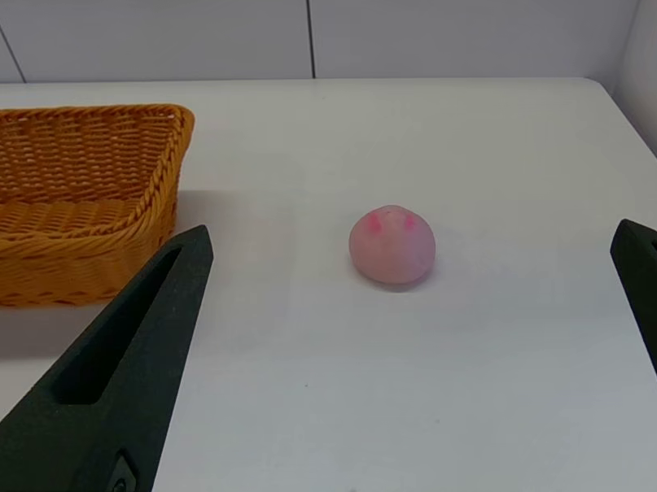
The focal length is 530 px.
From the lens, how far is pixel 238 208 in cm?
50.4

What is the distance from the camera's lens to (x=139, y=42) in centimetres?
72.7

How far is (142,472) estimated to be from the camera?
85mm

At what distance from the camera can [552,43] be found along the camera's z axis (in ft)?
2.175

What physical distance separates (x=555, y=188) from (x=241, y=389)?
34.2 centimetres

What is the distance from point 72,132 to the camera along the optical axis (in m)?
0.496

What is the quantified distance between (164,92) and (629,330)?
632 mm

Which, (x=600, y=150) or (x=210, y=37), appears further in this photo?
(x=210, y=37)

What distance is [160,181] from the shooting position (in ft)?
1.341

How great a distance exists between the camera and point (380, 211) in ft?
1.332

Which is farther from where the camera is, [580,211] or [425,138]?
[425,138]

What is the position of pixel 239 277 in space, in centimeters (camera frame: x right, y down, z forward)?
(-7.1, 2.6, 43.0)

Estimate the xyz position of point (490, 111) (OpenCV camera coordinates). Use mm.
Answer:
(193, -159, 616)

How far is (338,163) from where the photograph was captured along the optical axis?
0.552 meters

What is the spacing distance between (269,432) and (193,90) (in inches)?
21.19

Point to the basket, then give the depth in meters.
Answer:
[3, 202], 0.531 meters

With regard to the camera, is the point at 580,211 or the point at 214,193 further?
the point at 214,193

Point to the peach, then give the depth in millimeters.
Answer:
[392, 248], 392 millimeters

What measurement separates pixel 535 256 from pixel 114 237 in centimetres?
31.8
